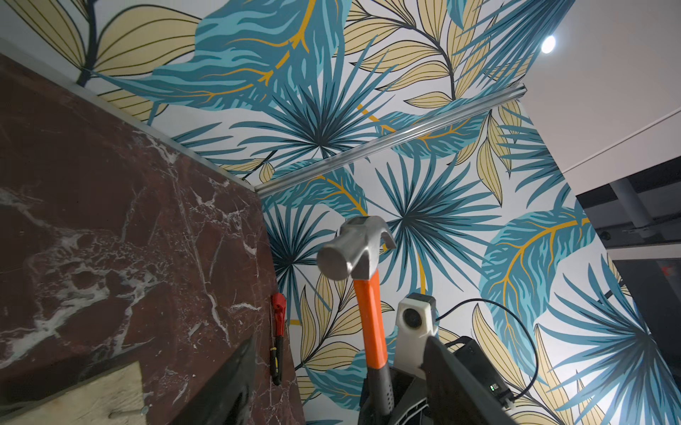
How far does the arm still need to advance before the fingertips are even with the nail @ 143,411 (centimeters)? 8.2
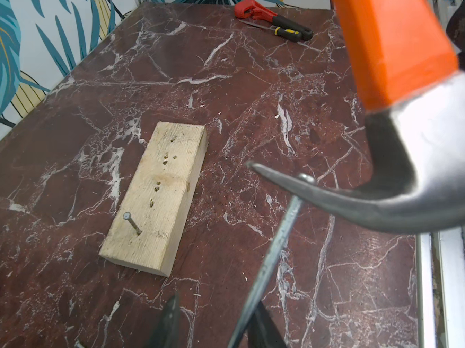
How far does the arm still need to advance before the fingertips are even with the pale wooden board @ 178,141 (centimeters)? 26.6
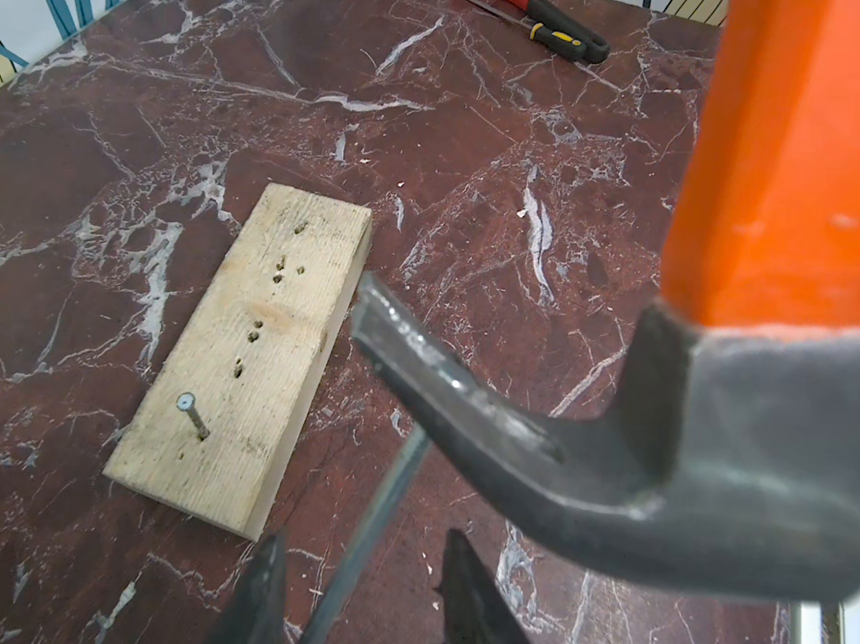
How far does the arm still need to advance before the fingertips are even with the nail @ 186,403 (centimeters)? 9.8
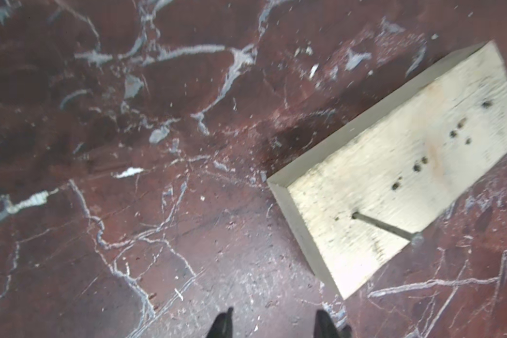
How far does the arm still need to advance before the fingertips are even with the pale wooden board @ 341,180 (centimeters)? 11.1
